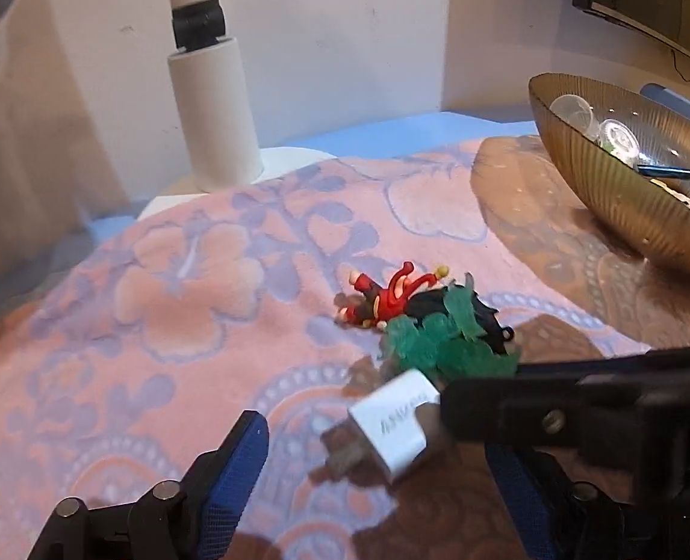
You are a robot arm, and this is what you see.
> Less than 0.9in from the camera: is that where the spot at 590,418 is?
No.
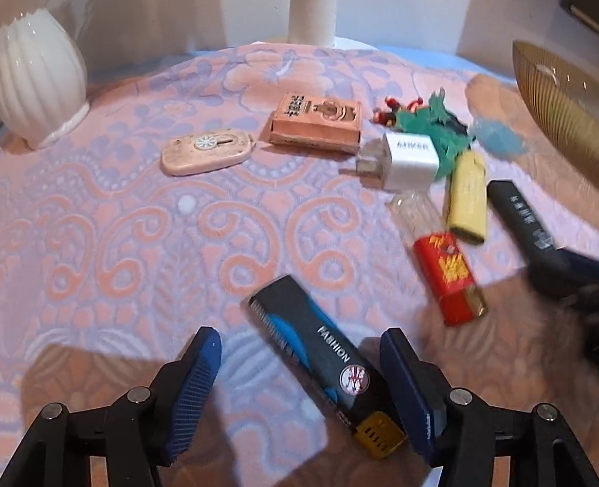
> Less than 6in from the camera: is that where the spot at 269,475 is?
Yes.
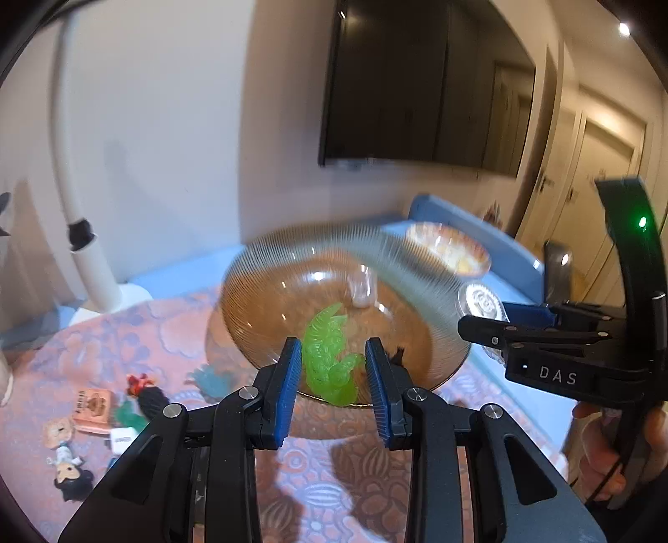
> Less than 5.7in from the camera: is that where the spot at 155,330 is?
No.
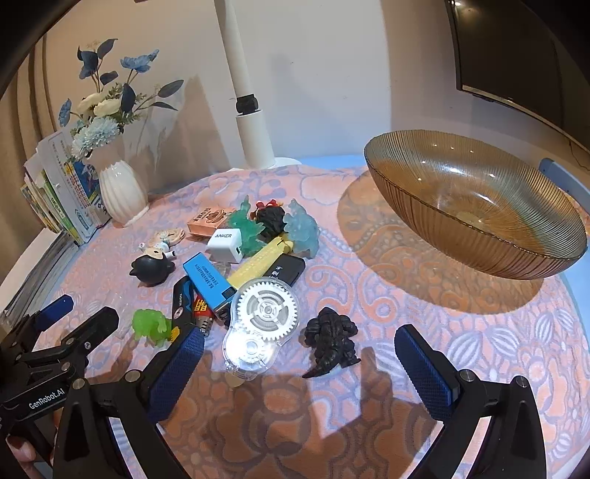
> Less than 5.8in from the camera: is that where the spot at 326,247 is?
No.
